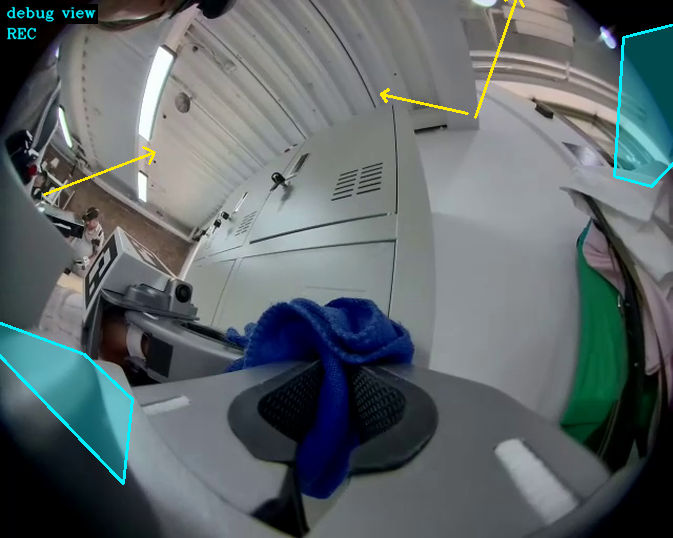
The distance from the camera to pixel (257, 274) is 216 millimeters.
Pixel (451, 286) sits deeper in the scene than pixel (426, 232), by 333 millimeters.
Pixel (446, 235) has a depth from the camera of 524 millimeters.
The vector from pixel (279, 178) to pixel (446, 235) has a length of 589 millimeters.
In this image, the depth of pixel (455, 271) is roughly 455 millimeters.
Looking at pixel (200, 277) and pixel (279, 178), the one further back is pixel (200, 277).
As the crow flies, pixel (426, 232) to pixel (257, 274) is 215 millimeters.
